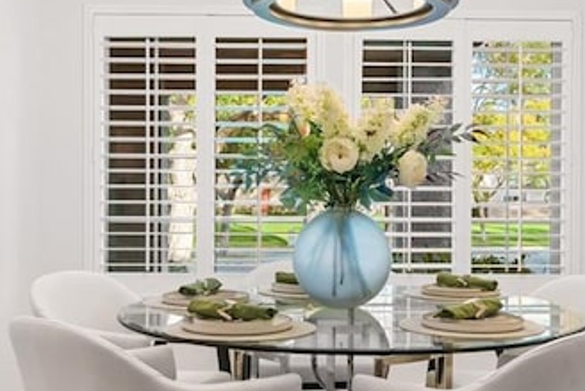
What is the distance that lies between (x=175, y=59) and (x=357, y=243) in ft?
7.34

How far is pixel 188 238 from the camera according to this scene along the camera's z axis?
4.09 meters

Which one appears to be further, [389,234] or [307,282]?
[389,234]

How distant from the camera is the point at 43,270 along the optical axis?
4097mm

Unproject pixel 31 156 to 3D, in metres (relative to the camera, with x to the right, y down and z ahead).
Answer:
(-1.35, -0.20, 3.98)

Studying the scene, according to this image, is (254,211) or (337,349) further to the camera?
(254,211)

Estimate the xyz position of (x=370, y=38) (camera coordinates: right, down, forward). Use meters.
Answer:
(0.42, -0.85, 4.04)

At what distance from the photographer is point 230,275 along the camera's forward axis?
4062mm

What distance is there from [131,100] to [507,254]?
221 cm

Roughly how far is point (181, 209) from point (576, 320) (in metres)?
2.42

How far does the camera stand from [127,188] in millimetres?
4090

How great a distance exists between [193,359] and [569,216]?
7.09 feet

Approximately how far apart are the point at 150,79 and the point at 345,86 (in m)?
1.05

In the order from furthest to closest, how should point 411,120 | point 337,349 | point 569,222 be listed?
point 569,222 > point 411,120 > point 337,349

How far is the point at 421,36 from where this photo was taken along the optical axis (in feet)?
13.2

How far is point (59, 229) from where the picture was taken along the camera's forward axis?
409cm

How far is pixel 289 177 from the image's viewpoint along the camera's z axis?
7.27 feet

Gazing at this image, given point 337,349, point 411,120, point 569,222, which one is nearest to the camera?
point 337,349

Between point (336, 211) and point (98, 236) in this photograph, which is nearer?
point (336, 211)

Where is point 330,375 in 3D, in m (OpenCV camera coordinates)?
(0.12, 0.55, 2.33)

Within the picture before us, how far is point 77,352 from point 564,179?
310 centimetres

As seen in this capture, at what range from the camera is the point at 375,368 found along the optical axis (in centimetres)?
265

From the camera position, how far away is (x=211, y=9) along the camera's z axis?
4.07m
